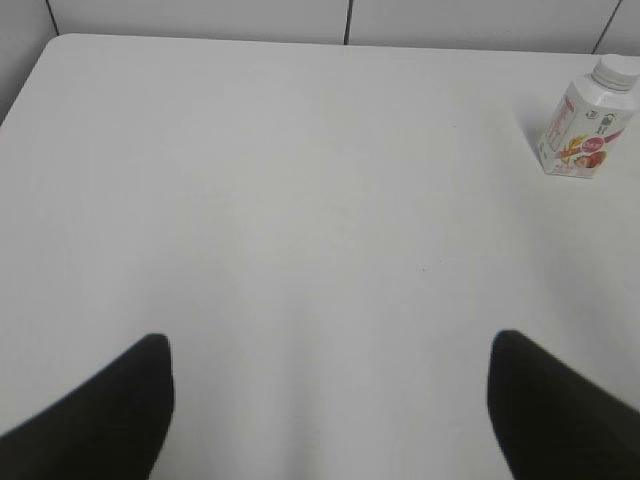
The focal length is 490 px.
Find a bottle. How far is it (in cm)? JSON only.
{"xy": [598, 104], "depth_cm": 41.8}
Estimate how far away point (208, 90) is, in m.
0.522
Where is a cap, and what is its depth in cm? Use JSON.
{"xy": [616, 72], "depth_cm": 40.6}
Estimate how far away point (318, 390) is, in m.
0.306
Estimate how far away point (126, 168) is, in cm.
43.0
